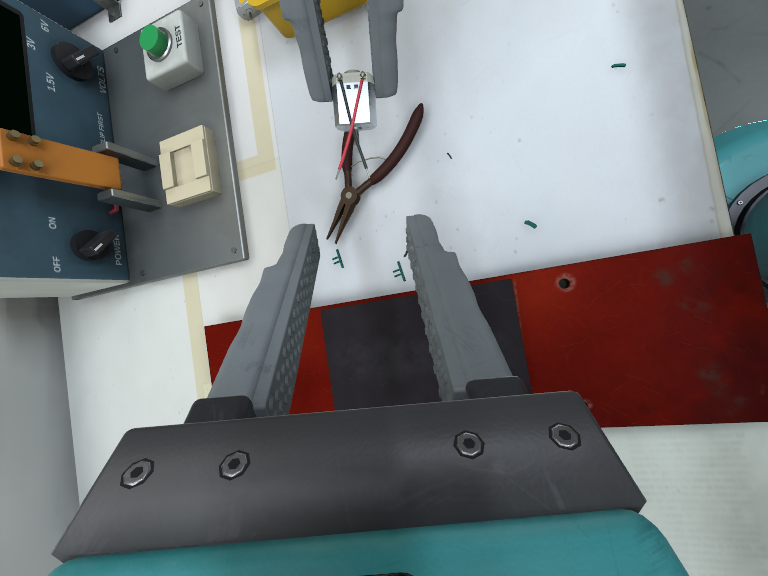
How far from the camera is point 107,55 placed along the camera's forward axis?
37.8cm

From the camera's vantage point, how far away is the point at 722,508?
21.4cm

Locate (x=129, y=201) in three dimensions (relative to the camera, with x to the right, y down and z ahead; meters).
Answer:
(-0.229, -0.078, 0.322)

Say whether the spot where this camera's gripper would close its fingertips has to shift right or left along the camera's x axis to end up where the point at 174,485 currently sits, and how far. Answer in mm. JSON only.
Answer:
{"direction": "left", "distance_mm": 21}

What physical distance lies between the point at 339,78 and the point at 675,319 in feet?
0.729

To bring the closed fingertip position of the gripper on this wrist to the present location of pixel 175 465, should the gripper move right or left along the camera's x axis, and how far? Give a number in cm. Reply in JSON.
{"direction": "left", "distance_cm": 2.3}

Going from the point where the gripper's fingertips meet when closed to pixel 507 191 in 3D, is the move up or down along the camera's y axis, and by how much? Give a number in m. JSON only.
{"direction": "up", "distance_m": 0.044}

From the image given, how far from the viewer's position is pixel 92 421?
15.56 inches

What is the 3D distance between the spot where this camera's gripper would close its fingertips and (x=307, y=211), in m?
0.157

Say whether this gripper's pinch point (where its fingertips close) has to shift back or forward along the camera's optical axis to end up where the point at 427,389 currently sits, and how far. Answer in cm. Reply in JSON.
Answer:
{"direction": "forward", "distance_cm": 8.1}

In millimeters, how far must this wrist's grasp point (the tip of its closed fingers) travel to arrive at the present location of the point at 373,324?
107

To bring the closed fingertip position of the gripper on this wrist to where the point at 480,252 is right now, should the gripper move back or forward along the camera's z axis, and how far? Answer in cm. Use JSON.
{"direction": "forward", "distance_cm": 9.4}

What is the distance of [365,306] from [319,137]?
0.501ft

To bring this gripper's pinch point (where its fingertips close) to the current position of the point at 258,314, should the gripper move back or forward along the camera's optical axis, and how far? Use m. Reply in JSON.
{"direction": "back", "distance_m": 0.061}

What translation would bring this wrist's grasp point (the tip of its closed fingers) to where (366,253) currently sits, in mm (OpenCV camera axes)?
(-4, -4, 123)

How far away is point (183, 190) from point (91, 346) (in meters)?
0.221

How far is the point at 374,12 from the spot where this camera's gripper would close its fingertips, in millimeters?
91

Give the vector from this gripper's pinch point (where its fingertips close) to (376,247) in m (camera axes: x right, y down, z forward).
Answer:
(0.004, -0.008, 0.120)

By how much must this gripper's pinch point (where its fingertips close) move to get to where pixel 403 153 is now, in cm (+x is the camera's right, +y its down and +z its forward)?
(2.5, -7.9, 10.7)

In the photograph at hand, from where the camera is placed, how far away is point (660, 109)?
22.4 centimetres
